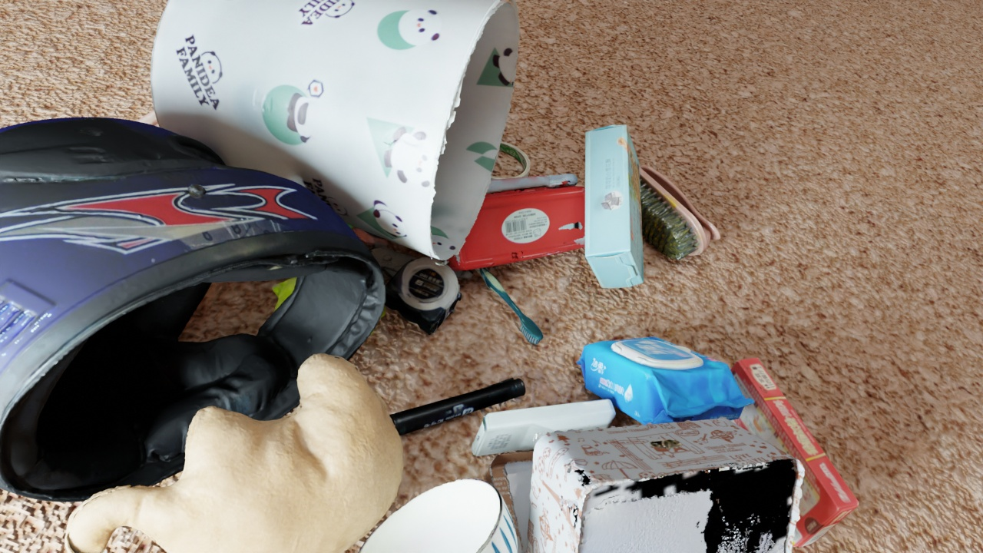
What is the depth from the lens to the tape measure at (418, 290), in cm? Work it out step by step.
Edges: (397, 271), (452, 310)
Real size across the line of sight ≈ 6.8 cm
Apparent size = sqrt((452 - 397)^2 + (310 - 271)^2) = 67 px
Focal length ≈ 700 px
Depth = focal length * real size / apparent size = 700 * 6.8 / 67 = 71.0 cm
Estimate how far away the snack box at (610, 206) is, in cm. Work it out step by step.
Edges: (613, 125), (612, 288)
Real size across the line of sight ≈ 18.4 cm
Apparent size = sqrt((613 - 612)^2 + (288 - 125)^2) = 163 px
Depth = focal length * real size / apparent size = 700 * 18.4 / 163 = 79.0 cm
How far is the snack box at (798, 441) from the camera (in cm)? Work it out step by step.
Edges: (748, 358), (823, 534)
Real size across the line of sight ≈ 17.2 cm
Apparent size = sqrt((823 - 748)^2 + (534 - 358)^2) = 191 px
Depth = focal length * real size / apparent size = 700 * 17.2 / 191 = 63.0 cm
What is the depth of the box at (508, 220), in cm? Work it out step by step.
Edges: (449, 260), (584, 242)
Real size across the line of sight ≈ 15.3 cm
Apparent size = sqrt((584 - 449)^2 + (260 - 242)^2) = 136 px
Depth = focal length * real size / apparent size = 700 * 15.3 / 136 = 78.8 cm
